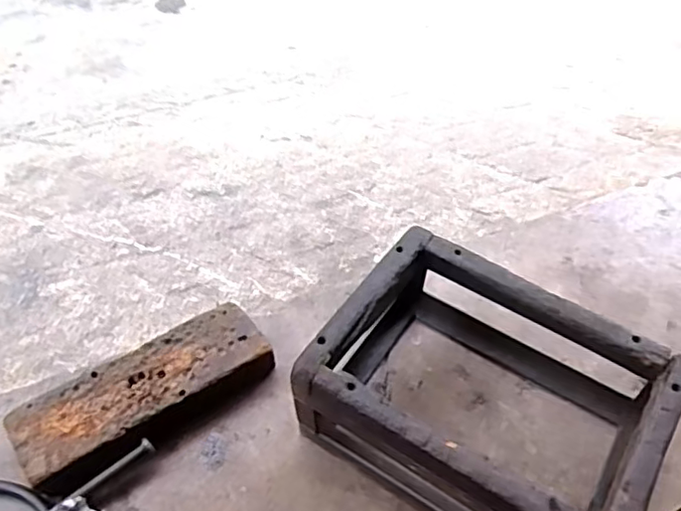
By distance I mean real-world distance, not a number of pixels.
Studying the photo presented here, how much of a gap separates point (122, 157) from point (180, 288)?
17.06 inches

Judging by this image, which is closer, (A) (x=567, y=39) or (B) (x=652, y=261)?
(B) (x=652, y=261)

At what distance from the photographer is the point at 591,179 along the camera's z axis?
3.589ft

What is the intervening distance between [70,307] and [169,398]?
278 millimetres

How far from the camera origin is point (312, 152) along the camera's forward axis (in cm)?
122.0

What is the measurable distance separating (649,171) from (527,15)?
4.275 feet

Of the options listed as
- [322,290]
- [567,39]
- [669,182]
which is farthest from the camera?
[567,39]

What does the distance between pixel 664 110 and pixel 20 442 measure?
52.23 inches

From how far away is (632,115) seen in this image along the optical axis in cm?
127.9

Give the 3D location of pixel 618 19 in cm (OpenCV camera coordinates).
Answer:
(100.6, -85.2, 212.7)

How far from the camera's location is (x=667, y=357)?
2.064 feet

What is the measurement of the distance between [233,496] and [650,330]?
591 mm

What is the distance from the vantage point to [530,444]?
731 millimetres

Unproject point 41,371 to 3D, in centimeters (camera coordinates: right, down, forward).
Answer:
(-38.3, 14.8, 81.9)

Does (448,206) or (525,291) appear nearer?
(525,291)

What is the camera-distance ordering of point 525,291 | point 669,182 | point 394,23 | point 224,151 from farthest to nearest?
point 394,23, point 224,151, point 669,182, point 525,291

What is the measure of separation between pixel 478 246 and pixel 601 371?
26.8cm

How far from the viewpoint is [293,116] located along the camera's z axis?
4.471 ft

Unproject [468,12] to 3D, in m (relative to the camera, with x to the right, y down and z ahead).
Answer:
(0.467, -0.884, 2.182)

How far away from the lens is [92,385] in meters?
0.73

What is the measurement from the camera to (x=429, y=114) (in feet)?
4.42

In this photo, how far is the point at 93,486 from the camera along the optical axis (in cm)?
68.3
